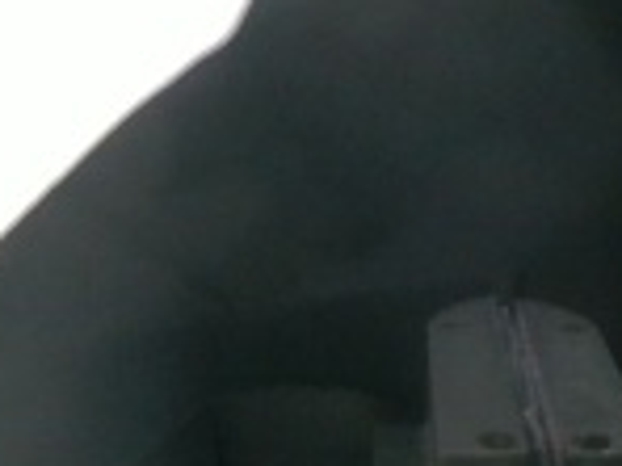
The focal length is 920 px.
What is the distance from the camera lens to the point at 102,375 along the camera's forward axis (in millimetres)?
149

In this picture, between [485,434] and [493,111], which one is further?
[493,111]

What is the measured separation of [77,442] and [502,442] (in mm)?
81

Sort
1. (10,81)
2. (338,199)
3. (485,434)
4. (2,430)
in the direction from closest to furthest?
(485,434)
(2,430)
(338,199)
(10,81)

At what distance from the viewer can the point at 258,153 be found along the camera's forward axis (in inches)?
7.00

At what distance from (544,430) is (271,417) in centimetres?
6.4

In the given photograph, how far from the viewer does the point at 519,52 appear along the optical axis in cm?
17.2

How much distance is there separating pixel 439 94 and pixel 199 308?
0.194 ft

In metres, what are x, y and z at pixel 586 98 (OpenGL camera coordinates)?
(0.050, 0.024, -0.165)

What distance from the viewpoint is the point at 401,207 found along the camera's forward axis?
0.540 ft

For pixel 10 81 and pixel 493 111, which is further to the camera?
pixel 10 81

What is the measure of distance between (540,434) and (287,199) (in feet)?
0.326

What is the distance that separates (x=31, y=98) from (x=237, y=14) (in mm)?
47

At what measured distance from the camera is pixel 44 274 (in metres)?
0.164

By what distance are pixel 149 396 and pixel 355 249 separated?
0.044 m

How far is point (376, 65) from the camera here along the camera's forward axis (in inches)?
6.97

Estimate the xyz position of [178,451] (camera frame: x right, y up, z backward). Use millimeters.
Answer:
(-20, -34, -141)

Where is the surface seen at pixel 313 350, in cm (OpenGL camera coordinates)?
(0.1, -1.9, -14.9)

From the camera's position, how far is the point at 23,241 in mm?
169

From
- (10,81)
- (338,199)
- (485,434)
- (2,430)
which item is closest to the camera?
(485,434)

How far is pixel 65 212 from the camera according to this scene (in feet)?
0.567

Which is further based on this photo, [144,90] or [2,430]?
[144,90]

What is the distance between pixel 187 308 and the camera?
0.160m
